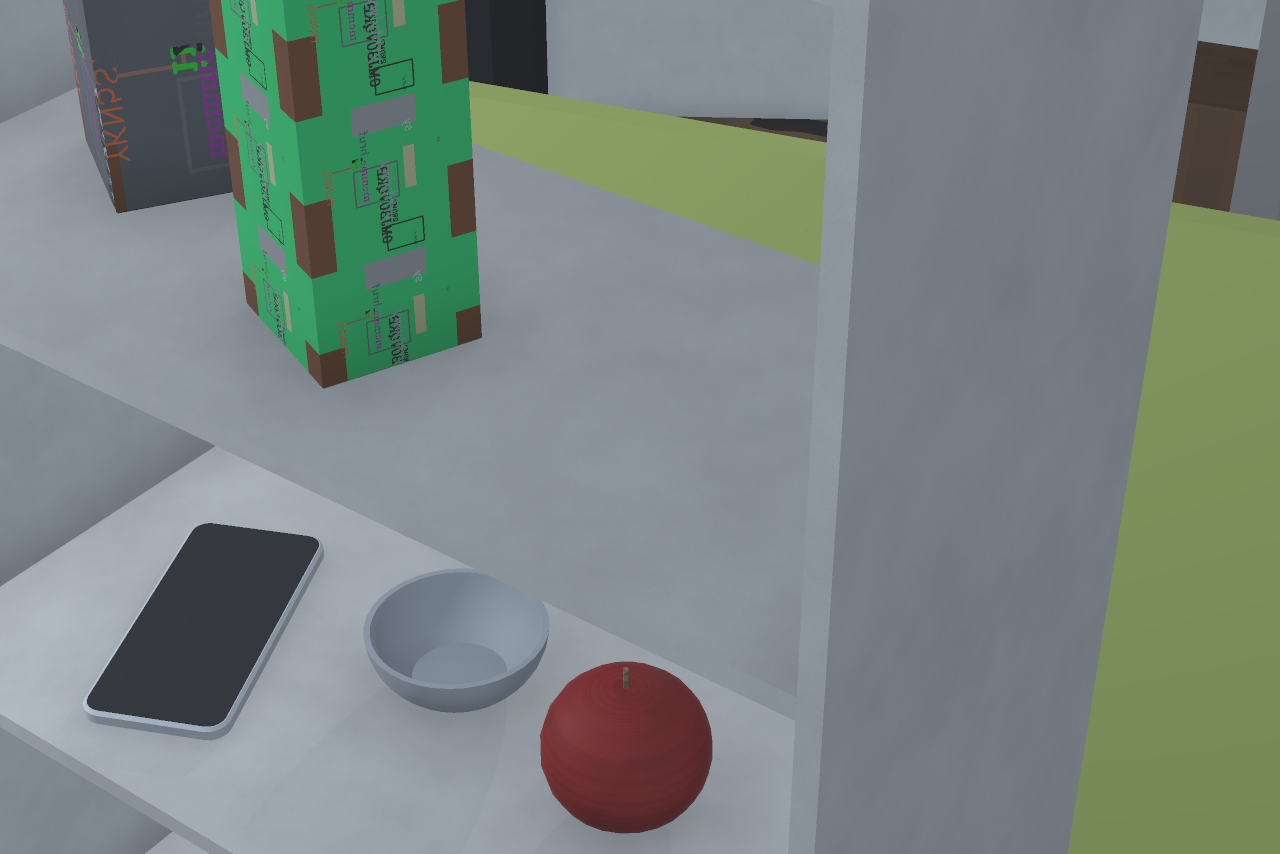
I'm wondering how far the phone near x=205, y=632 is from the bowl near x=455, y=639.
(A) 12 centimeters
(B) 24 centimeters
=> A
Need the farther of point x=91, y=801 and the bowl near x=455, y=639 from the camera.
(A) the bowl near x=455, y=639
(B) point x=91, y=801
=> B
Camera distance of the phone near x=205, y=632?
(A) 104 centimeters
(B) 26 centimeters
(C) 52 centimeters
=> A
Point x=1155, y=583 closer than 60 centimeters to the lens?
(A) No
(B) Yes
=> A
What's the 3D distance point x=163, y=435 to point x=1155, y=583?
(A) 129 centimeters
(B) 65 centimeters
(C) 33 centimeters
(D) 255 centimeters
=> B
If you stretched a string from point x=209, y=439 straight to point x=1256, y=75, how long would it be?
(A) 120 centimeters
(B) 170 centimeters
=> B
As seen in the photo, which lies farther from the camera: point x=163, y=435 or point x=209, y=439?
(A) point x=163, y=435
(B) point x=209, y=439
=> A
Quick check: how far is point x=155, y=478 from point x=91, y=801?
(A) 19 centimeters
(B) 27 centimeters
=> A
